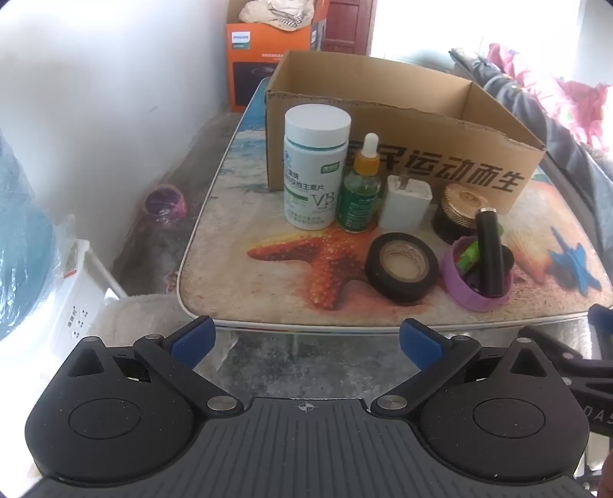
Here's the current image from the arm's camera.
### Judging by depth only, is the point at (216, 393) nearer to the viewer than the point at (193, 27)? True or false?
true

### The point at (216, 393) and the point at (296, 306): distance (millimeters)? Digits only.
158

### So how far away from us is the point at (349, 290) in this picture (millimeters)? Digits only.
232

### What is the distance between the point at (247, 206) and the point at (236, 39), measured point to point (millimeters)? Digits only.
1280

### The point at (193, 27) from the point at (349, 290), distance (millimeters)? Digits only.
1302

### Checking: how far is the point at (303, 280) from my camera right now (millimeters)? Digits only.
236

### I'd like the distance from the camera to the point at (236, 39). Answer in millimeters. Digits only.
1068

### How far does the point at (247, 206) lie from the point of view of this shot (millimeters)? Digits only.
286

